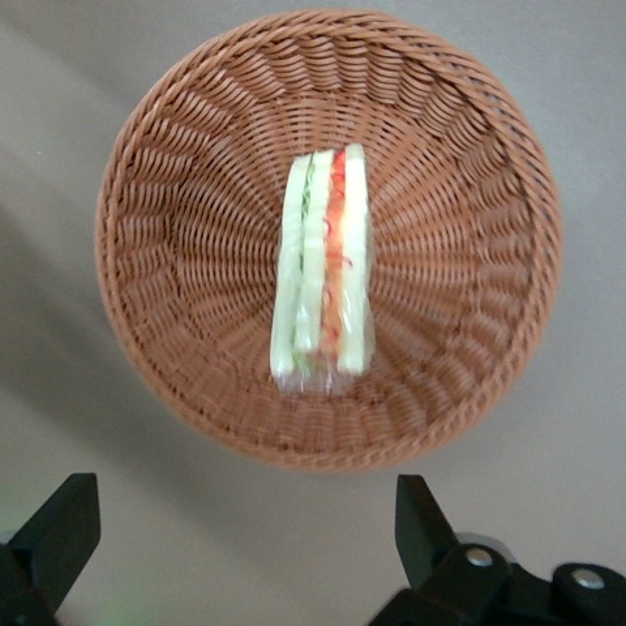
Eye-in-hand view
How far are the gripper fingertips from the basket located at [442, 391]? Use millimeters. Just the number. 221
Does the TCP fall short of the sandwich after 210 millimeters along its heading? nope
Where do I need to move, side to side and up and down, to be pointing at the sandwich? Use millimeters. 32 to the right, 61 up
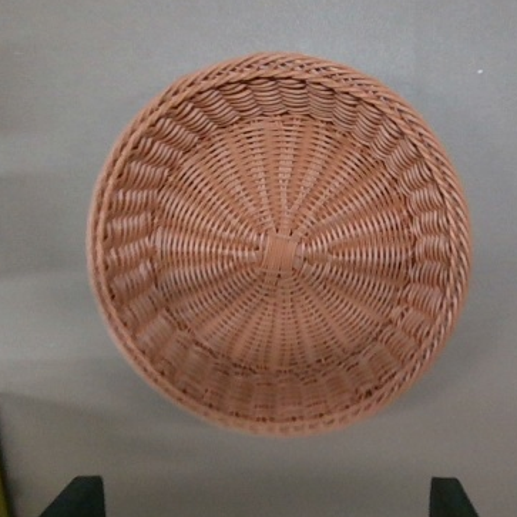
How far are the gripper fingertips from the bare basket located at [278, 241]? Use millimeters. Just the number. 319
